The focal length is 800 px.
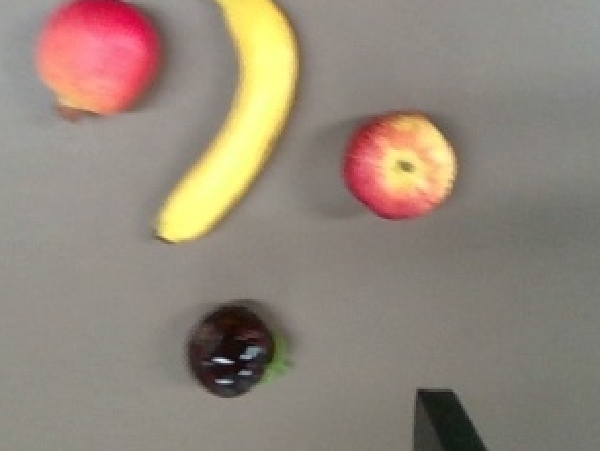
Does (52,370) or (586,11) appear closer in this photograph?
(586,11)

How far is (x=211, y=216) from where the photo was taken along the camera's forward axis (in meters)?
0.545

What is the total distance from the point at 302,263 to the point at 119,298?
5.36 inches

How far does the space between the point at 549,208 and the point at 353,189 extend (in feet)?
0.509

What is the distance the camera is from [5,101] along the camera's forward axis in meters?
0.555

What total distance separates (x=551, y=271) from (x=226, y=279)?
233 mm

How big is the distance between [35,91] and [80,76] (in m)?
0.084

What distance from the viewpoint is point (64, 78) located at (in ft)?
1.613

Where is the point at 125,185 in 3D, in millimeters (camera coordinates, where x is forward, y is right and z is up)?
(570, -127, 29)

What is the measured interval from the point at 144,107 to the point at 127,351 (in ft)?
0.593

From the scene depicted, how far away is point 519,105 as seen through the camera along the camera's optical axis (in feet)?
1.860

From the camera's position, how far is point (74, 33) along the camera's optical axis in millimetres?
484

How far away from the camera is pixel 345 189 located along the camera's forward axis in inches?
22.65

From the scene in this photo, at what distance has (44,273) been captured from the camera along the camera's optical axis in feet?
1.902

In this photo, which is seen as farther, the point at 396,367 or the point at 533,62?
the point at 396,367

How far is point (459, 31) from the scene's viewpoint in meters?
0.556

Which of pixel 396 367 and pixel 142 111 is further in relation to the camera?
pixel 396 367

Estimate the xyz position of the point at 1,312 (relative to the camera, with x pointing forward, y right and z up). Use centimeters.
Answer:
(58.4, -22.3, -6.5)

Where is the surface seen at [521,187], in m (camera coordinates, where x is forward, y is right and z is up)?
(0.578, 0.155, 0.028)

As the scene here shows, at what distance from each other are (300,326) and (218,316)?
68 mm

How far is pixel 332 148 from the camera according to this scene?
569 millimetres
